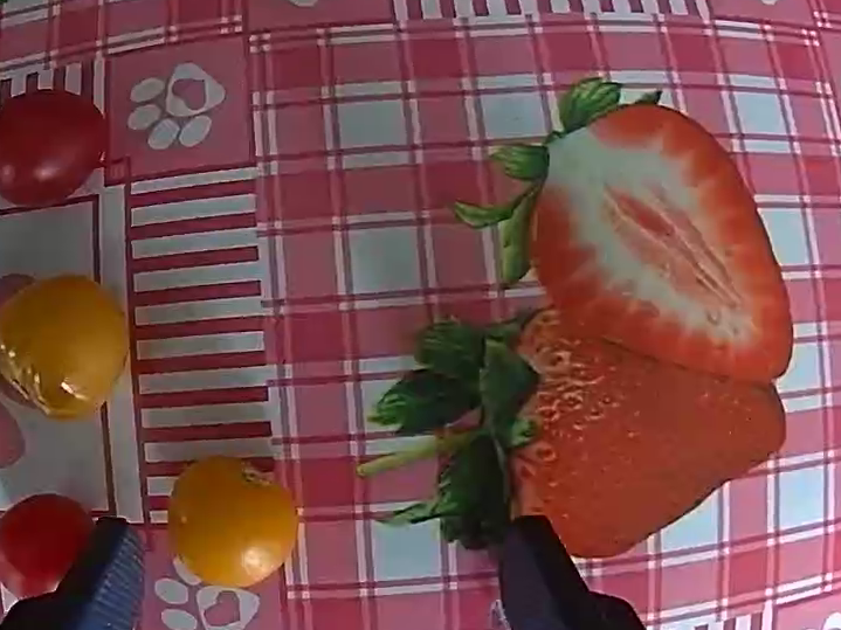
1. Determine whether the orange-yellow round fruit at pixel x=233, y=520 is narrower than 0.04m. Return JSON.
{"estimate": true}
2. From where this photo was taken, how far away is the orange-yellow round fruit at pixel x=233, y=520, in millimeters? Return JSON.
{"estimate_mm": 112}
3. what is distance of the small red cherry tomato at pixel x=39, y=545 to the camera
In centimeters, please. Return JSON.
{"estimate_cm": 11.6}
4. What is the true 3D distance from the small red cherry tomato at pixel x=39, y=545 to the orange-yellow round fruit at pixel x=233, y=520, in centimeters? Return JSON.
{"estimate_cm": 3.6}
